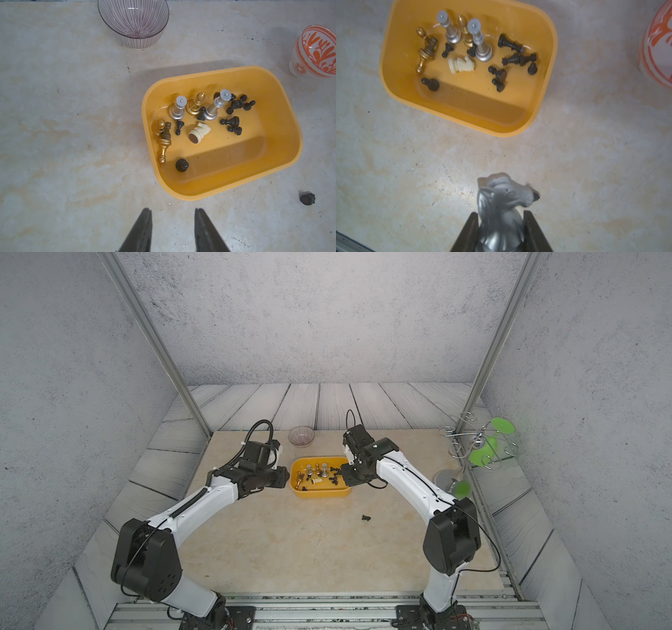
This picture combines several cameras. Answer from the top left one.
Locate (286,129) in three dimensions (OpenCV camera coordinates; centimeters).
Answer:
(19.9, 0.5, 23.8)

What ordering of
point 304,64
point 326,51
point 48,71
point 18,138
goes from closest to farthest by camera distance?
1. point 18,138
2. point 48,71
3. point 304,64
4. point 326,51

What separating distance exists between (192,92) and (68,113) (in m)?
0.211

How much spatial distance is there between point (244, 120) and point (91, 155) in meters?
0.290

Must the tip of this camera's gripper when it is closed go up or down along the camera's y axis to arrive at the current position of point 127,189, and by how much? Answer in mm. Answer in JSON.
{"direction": "down", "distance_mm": 40}

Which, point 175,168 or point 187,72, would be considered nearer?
point 175,168

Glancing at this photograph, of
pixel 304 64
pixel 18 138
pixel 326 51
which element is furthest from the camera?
pixel 326 51

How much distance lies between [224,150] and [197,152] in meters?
0.055

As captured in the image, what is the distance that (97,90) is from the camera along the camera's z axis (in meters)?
0.253

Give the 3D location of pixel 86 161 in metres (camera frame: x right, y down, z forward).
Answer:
(-0.129, 0.053, 0.221)

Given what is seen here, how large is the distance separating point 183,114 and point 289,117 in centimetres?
17.3

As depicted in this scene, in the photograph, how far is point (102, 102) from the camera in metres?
0.249

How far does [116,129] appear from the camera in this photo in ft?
0.792

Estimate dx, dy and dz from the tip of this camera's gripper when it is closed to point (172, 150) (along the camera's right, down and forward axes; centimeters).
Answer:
(0.8, -1.4, 15.2)

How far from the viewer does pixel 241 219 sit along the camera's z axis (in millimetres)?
236

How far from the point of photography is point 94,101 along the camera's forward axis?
247mm

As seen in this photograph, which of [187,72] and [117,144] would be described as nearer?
[117,144]

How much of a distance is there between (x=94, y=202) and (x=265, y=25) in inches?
20.74

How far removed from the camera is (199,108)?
0.858 ft

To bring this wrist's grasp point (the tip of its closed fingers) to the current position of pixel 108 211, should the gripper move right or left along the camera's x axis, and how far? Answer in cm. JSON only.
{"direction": "left", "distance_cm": 9.0}

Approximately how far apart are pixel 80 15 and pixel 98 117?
0.203 meters

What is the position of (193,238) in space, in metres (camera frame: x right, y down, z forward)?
(0.040, 0.166, 0.217)

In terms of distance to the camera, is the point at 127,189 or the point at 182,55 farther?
the point at 182,55

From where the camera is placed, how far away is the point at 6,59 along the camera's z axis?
0.241m

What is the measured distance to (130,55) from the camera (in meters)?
0.283

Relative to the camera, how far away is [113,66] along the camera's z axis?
0.887ft

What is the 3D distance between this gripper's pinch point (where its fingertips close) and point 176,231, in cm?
15.9
